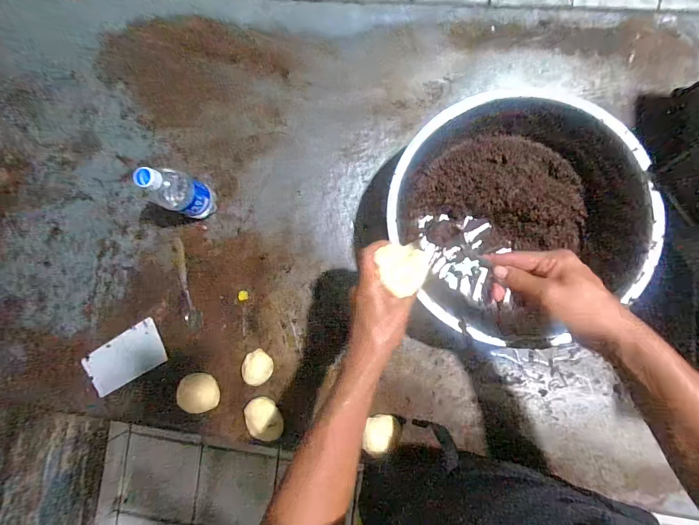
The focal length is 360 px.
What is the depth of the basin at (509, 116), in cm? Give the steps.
Endpoints: (386, 218), (666, 218)
Physical size ~ 42.8 cm
Apparent size = 666 - 386 = 280 px
Depth = focal length * physical size / apparent size = 360 * 42.8 / 280 = 55.0 cm
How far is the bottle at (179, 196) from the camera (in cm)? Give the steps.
Endpoints: (131, 175), (216, 206)
Physical size ~ 14.3 cm
Apparent size = sqrt((216 - 131)**2 + (206 - 175)**2) = 90 px
Depth = focal length * physical size / apparent size = 360 * 14.3 / 90 = 57.2 cm
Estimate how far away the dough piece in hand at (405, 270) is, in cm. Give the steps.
Endpoints: (373, 259), (430, 259)
Physical size ~ 7.2 cm
Apparent size = 430 - 373 = 57 px
Depth = focal length * physical size / apparent size = 360 * 7.2 / 57 = 45.5 cm
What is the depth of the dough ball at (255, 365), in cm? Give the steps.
Endpoints: (257, 348), (257, 386)
Physical size ~ 6.4 cm
Apparent size = 386 - 348 = 38 px
Depth = focal length * physical size / apparent size = 360 * 6.4 / 38 = 60.6 cm
